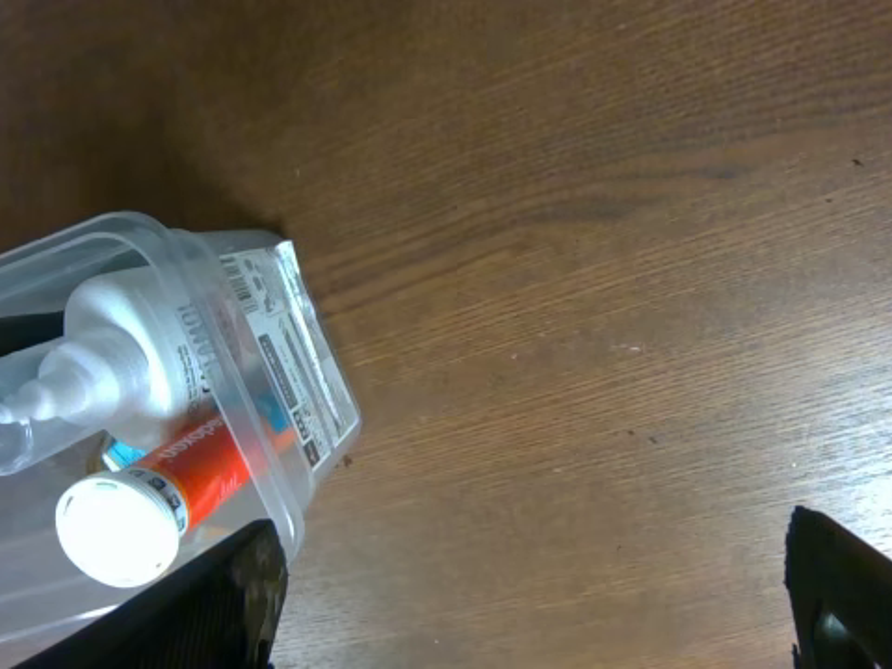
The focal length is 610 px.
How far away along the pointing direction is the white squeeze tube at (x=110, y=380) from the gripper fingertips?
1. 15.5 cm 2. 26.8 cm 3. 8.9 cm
3
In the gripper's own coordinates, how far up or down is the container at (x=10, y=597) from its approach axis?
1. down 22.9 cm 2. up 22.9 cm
1
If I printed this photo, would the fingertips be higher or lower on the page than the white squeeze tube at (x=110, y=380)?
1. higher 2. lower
2
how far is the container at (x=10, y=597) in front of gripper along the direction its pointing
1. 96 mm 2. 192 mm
2
